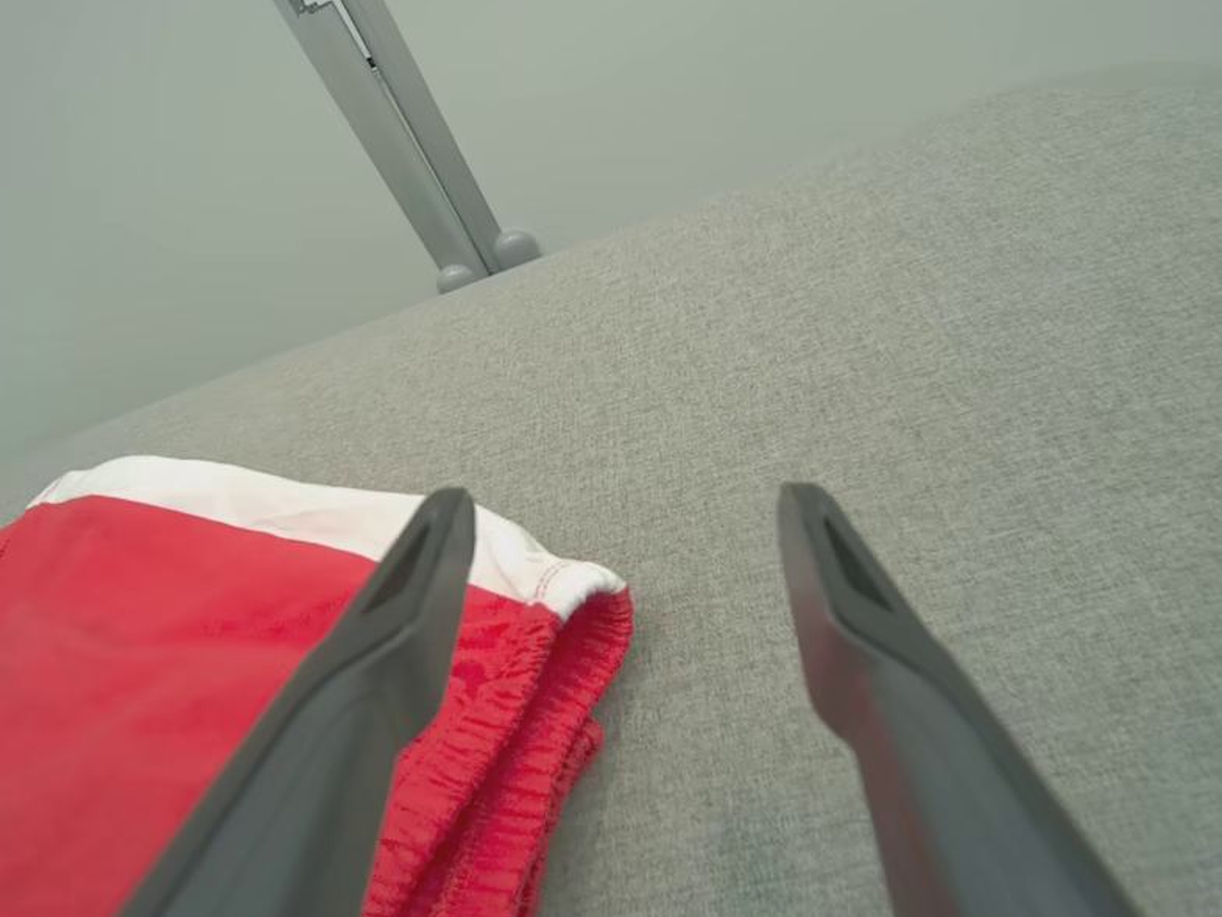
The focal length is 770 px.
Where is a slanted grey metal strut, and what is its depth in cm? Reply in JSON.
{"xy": [381, 94], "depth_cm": 59.7}
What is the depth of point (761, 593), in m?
0.187
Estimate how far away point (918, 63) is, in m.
0.615
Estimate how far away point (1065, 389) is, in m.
0.201
